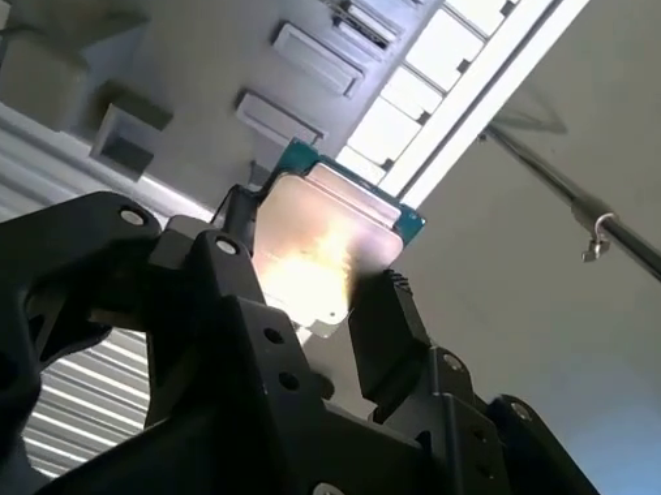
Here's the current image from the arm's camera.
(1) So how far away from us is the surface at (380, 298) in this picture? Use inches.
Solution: I'd estimate 5.9 inches.
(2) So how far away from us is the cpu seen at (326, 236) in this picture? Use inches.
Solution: I'd estimate 5.7 inches.
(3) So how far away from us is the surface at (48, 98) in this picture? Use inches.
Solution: I'd estimate 7.7 inches.
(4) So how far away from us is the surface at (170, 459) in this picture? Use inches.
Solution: I'd estimate 2.6 inches.
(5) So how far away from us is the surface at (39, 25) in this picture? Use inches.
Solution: I'd estimate 12.0 inches.
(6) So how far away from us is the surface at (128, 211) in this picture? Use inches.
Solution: I'd estimate 4.2 inches.
